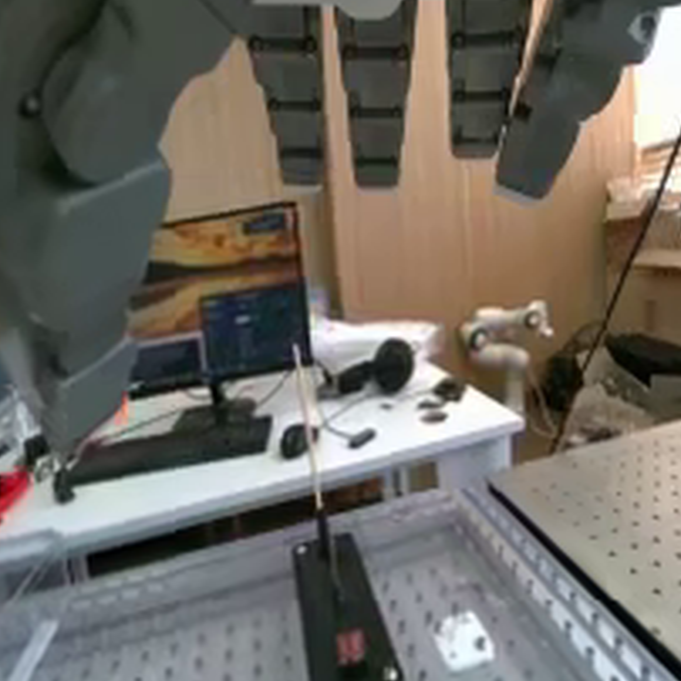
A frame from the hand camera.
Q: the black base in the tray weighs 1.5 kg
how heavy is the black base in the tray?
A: it weighs 1.5 kg.
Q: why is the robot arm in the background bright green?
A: it isn't green, the robot arm in the background is white.
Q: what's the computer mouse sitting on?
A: it's on the white desk, to the right of the keyboard.
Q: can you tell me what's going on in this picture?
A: a grey robot hand hangs over a workspace with a thin stick standing up from a black base in a grey tray, and behind it there's a white desk with a monitor, keyboard, mouse and headphones, plus a small white robot arm.
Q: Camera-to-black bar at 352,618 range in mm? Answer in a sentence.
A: From where the picture was taken, the black bar at 352,618 is about 402 mm away.
